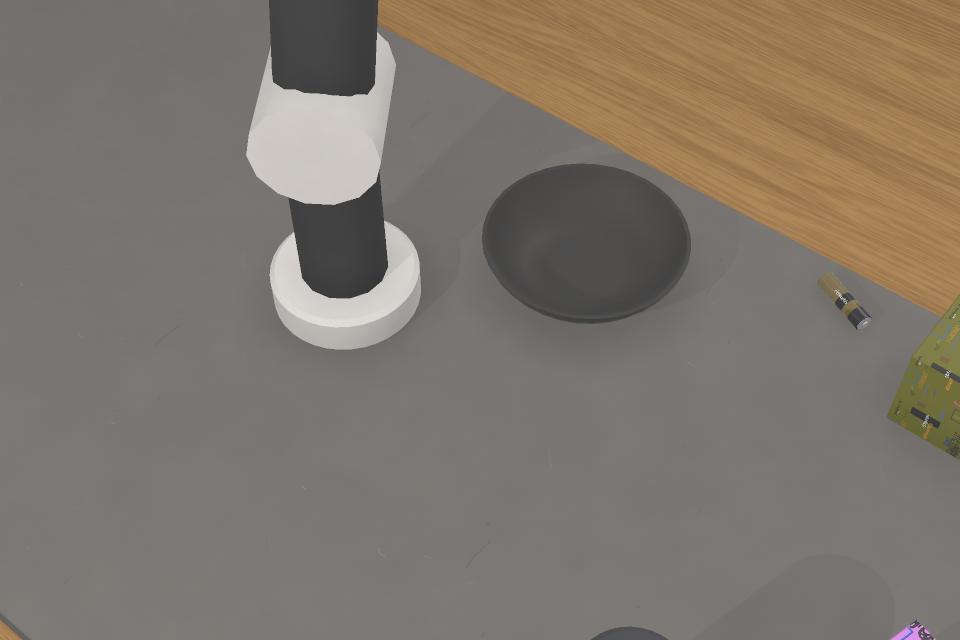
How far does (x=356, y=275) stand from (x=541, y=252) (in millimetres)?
163

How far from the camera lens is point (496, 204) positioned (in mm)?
1019

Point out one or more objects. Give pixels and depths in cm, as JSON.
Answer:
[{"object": "battery", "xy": [844, 301], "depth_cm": 99.2}]

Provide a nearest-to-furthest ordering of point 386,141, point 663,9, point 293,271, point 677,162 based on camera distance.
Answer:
1. point 293,271
2. point 386,141
3. point 677,162
4. point 663,9

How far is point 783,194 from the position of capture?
6.821ft

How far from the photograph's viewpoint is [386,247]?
0.97 m

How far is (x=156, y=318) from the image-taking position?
1.00 m

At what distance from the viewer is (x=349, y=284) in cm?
95.6

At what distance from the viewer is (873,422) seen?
0.94 meters

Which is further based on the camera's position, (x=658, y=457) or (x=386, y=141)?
(x=386, y=141)

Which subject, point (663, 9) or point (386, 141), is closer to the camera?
point (386, 141)

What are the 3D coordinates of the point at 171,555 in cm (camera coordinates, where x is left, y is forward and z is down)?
(20.6, 87.6, 15.7)

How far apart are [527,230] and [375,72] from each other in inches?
9.25

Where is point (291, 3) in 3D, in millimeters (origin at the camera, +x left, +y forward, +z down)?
(110, 763, -184)

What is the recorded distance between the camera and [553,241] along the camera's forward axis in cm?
104.3

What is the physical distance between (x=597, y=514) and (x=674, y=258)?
0.22 metres

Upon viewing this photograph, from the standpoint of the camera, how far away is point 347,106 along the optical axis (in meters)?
0.81

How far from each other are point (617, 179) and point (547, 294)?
0.376 ft
